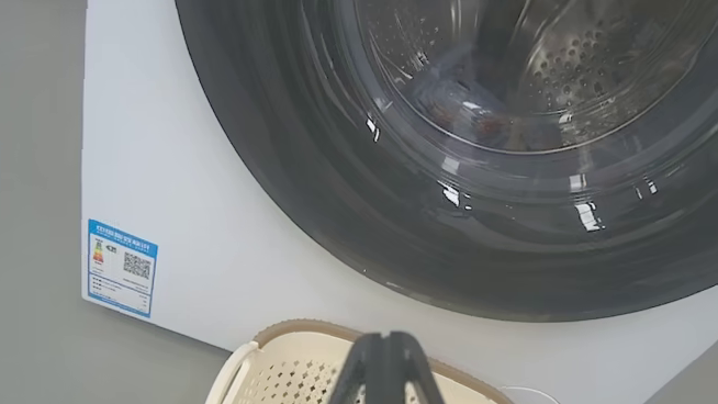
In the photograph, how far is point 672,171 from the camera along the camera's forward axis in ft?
1.255

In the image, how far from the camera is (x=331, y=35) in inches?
15.81

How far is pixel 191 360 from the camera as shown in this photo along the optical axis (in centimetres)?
58.5

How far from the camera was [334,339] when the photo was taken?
0.506 meters

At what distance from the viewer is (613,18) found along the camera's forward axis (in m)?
0.377

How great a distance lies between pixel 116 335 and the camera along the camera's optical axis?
0.584 meters

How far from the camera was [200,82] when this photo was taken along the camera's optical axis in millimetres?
407

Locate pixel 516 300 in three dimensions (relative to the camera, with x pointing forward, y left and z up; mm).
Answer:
(439, -135, -83)

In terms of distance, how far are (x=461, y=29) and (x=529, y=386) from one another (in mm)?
359

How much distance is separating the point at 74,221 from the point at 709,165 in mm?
689

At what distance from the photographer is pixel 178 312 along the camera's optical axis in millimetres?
562

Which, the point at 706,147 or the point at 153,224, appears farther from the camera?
the point at 153,224

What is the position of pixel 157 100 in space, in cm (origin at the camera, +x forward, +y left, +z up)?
(44.6, 15.4, 7.6)

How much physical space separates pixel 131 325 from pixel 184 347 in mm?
64

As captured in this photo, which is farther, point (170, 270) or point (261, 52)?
point (170, 270)

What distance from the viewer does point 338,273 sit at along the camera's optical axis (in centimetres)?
50.0

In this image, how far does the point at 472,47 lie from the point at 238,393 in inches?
13.05

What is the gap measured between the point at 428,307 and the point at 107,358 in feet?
1.109

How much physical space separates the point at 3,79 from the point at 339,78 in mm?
733

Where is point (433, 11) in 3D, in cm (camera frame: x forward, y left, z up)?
(39.9, -5.4, 13.2)

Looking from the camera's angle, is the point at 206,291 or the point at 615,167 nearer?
the point at 615,167
